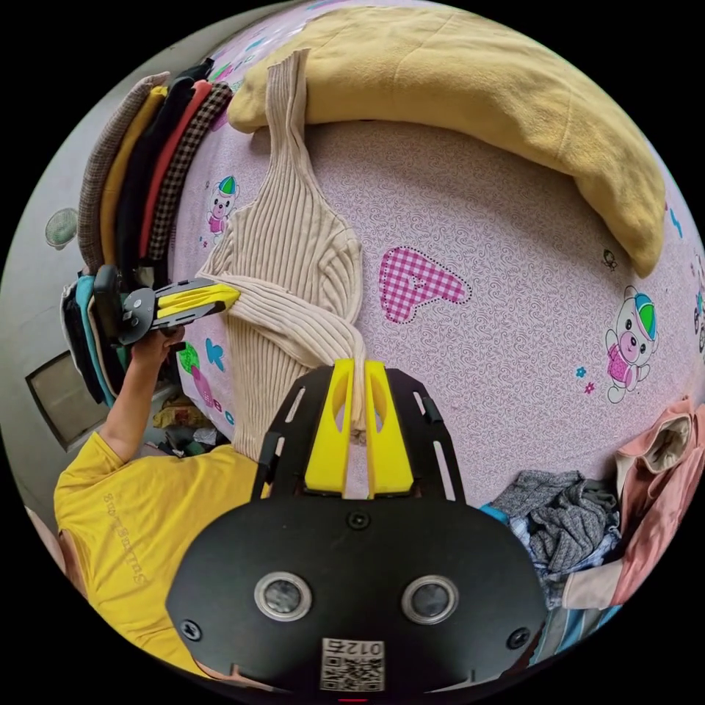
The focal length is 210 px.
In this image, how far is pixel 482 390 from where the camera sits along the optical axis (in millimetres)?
210

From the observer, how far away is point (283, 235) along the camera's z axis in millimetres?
242

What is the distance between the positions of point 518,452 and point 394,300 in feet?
0.849

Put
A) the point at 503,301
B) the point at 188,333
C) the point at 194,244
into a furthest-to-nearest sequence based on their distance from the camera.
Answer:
the point at 188,333
the point at 194,244
the point at 503,301

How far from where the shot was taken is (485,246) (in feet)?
0.532

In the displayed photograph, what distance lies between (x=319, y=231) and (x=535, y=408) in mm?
338

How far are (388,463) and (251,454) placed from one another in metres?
0.555

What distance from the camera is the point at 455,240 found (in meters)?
0.173

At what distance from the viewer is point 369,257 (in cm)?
21.8

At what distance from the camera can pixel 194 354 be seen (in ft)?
1.657

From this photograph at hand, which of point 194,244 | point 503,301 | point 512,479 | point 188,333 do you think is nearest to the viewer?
point 503,301

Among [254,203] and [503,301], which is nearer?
[503,301]

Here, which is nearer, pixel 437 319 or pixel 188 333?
pixel 437 319

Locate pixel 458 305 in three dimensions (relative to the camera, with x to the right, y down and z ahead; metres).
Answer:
(0.109, -0.055, 0.195)

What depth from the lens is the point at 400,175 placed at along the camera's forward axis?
6.59 inches

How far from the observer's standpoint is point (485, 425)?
0.220m

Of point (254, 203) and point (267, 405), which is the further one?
point (267, 405)

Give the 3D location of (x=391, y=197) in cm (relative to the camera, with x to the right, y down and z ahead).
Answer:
(4.1, -17.6, 18.2)

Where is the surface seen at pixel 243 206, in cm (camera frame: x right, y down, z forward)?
(-19.0, -26.2, 26.8)

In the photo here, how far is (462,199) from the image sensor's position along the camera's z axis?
0.503 feet

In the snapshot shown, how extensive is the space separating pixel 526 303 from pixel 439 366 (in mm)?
118

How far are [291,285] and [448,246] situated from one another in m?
0.202

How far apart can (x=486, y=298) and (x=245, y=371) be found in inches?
16.38
